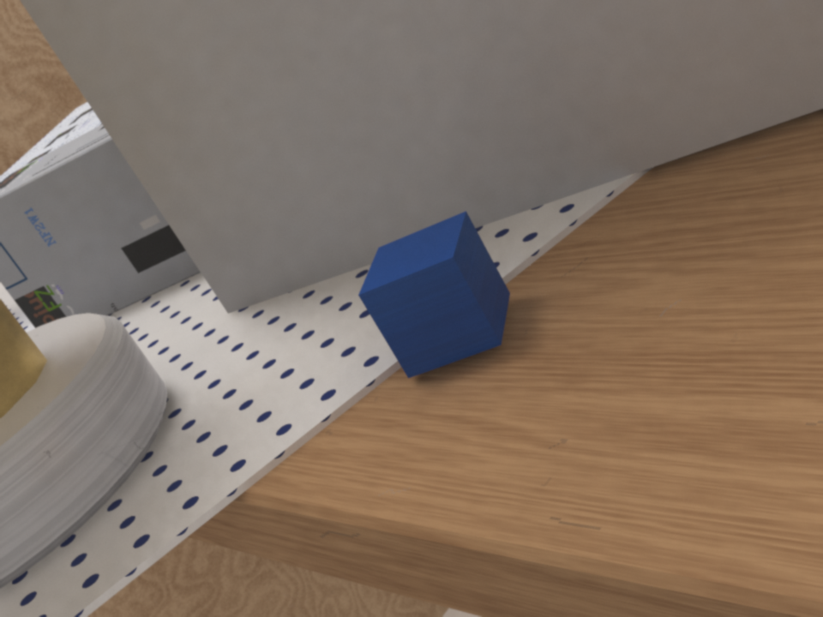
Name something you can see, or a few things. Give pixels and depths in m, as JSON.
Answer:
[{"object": "cube", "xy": [436, 296], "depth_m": 0.281}]

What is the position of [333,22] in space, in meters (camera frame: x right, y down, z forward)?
(-0.025, -0.091, 0.341)

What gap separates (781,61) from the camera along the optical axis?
30.7 cm

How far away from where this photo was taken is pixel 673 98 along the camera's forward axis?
32.2 centimetres

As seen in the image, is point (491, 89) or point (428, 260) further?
point (491, 89)

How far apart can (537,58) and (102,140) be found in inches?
8.95

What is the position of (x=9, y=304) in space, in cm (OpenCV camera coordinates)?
(-24.1, -0.2, 64.0)

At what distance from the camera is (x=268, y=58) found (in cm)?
35.5

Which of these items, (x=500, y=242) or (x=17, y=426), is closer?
(x=17, y=426)

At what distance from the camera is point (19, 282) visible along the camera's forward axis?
1.651 ft

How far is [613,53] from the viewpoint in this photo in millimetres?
320

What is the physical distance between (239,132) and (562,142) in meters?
0.114

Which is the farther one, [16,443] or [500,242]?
[500,242]

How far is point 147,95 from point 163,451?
128 mm

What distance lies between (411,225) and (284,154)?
0.168ft

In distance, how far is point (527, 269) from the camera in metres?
0.323

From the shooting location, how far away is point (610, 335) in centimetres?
26.6

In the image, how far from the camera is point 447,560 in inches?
9.23
